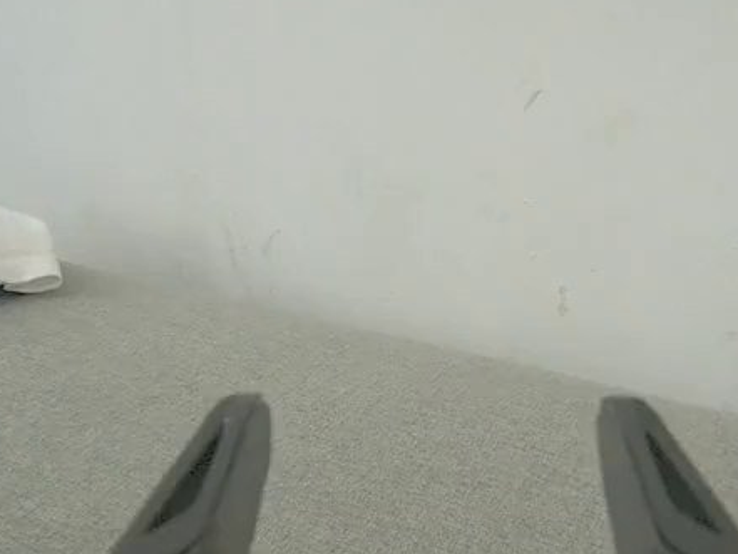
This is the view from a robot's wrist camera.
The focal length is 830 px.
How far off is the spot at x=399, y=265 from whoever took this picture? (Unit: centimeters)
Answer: 58.7 cm.
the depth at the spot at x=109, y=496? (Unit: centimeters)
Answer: 33.8 cm.
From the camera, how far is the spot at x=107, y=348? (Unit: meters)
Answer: 0.466 m.
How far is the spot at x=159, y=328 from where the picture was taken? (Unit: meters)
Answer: 0.490 m.
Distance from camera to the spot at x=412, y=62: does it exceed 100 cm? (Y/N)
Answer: N.
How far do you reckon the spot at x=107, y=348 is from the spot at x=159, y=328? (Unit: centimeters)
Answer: 3.4 cm.
